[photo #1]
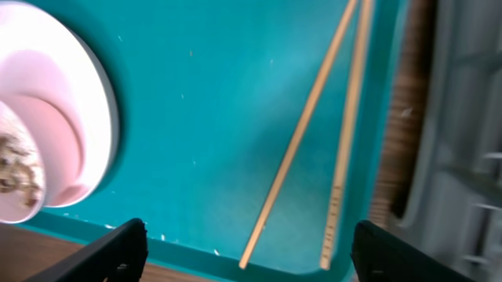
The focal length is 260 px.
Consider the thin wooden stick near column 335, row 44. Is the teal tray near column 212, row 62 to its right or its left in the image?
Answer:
Left
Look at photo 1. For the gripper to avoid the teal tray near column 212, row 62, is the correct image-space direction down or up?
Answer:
Down
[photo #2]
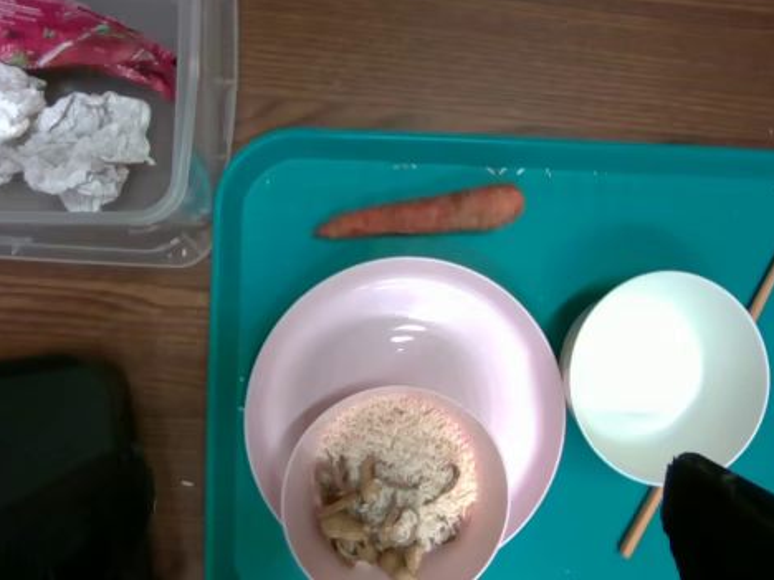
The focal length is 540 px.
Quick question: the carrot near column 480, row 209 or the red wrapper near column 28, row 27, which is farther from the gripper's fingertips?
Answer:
The red wrapper
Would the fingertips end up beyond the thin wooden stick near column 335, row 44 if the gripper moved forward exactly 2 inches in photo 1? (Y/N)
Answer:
N
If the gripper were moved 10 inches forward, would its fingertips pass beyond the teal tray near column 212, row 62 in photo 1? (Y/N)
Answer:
Y
